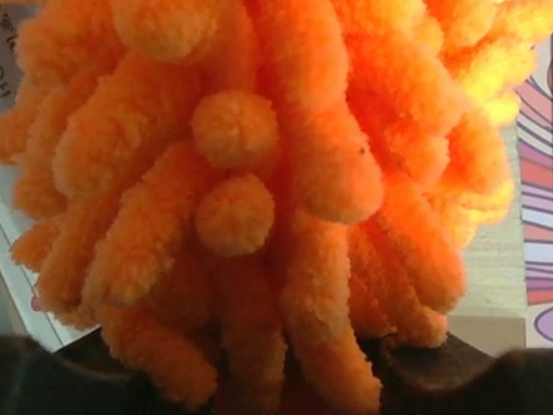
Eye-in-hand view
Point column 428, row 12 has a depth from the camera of 8 centimeters.
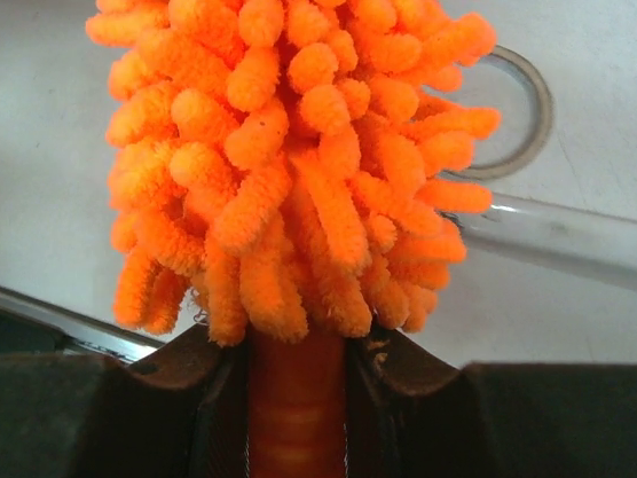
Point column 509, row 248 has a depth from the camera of 28 centimeters.
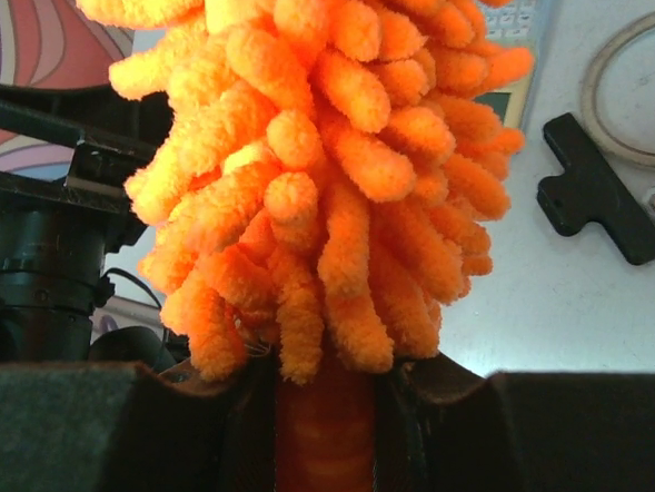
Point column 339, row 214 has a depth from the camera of 8 centimeters.
